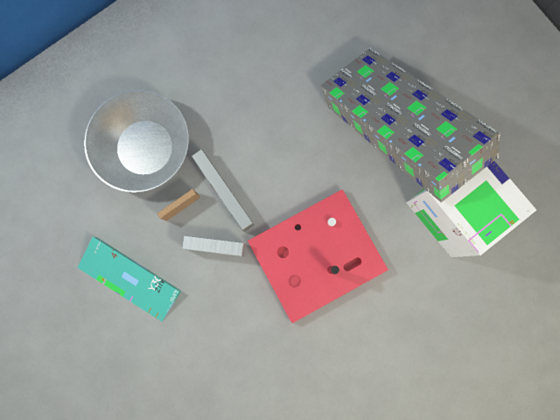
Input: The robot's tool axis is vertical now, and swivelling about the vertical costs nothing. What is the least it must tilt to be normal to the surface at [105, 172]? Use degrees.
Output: ~55°
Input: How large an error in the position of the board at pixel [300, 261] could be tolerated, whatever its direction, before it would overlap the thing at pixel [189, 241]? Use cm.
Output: ~0.5 cm
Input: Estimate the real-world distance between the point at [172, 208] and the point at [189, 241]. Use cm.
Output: ~5.2 cm
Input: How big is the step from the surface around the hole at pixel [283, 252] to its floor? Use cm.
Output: ~1.1 cm
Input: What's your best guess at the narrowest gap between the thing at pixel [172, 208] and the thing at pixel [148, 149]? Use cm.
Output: ~2.8 cm
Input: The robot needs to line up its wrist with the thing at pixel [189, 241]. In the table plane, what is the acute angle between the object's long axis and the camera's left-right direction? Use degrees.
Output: ~7°
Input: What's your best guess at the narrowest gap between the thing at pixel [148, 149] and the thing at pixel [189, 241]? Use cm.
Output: ~7.6 cm
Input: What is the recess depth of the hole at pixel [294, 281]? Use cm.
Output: ~0.4 cm
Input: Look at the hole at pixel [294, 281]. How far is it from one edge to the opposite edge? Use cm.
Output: ~1.7 cm
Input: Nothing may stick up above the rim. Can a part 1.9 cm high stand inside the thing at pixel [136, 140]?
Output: yes
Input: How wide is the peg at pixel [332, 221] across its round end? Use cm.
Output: ~1.1 cm
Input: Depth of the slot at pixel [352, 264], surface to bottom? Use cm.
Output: ~1.4 cm
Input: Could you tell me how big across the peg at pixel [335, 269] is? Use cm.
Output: ~1.1 cm
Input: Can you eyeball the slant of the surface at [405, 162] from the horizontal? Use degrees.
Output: ~90°
